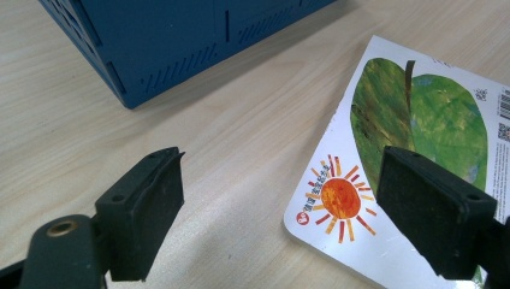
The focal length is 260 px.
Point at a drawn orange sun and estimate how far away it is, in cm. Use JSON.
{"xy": [337, 190], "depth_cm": 14.7}
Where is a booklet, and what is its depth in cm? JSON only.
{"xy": [419, 105], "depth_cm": 18.1}
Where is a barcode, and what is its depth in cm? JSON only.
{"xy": [505, 107], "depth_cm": 18.6}
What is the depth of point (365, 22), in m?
0.25
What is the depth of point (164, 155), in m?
0.09
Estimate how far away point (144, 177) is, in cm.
7.3
